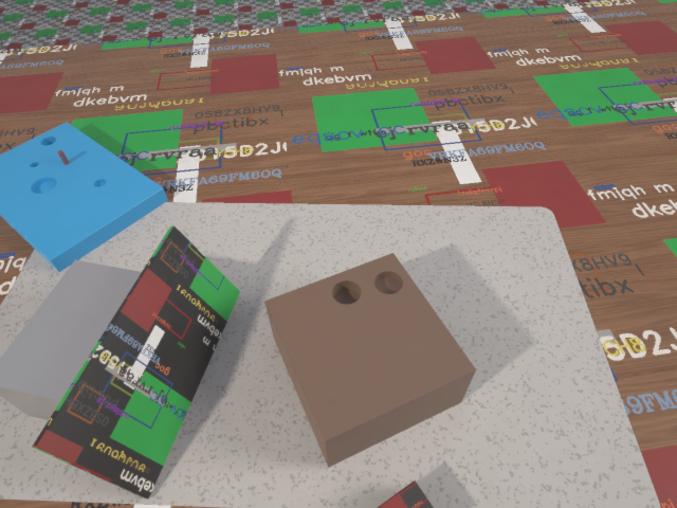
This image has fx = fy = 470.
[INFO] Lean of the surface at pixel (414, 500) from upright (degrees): 90
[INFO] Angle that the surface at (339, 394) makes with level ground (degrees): 0
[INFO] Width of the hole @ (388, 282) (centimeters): 2
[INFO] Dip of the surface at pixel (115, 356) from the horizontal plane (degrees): 62
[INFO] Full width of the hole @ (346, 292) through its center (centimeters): 2
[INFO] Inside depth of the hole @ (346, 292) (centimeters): 1
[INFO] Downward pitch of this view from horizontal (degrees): 50
